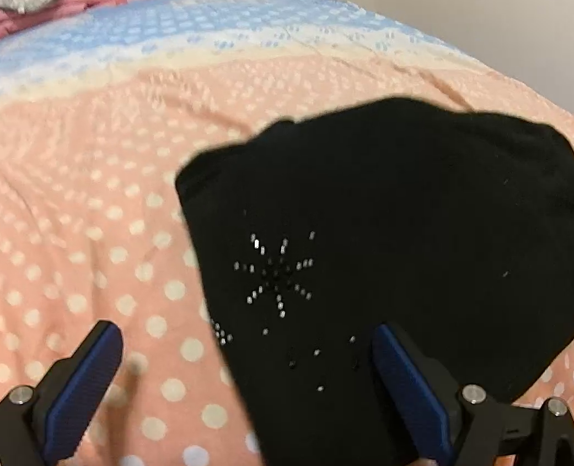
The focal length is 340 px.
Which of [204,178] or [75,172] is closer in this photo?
[204,178]

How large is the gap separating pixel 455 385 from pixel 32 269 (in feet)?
0.67

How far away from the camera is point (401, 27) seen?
2.363 feet

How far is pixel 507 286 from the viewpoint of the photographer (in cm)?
12.2

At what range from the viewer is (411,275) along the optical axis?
0.13 m

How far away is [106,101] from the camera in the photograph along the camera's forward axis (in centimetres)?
30.2

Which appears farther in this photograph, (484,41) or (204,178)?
(484,41)

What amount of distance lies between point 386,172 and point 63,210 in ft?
0.64

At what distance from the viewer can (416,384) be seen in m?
0.08

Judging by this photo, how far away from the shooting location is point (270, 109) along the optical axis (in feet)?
0.85

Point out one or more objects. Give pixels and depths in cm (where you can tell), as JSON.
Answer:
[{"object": "blue band", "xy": [145, 38]}, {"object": "peach polka-dot cover", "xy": [7, 242], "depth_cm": 16.4}, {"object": "black pants", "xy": [409, 264], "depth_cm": 13.0}]

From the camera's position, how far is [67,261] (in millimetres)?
159

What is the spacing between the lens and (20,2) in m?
0.72

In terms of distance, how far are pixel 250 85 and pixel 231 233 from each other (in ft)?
0.72

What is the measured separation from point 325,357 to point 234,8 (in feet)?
2.86

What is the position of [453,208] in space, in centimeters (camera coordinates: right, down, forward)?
(7.6, -1.1, 14.0)

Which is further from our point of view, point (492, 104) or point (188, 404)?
point (492, 104)

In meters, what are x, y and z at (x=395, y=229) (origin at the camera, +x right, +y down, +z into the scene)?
(0.045, -0.001, 0.136)
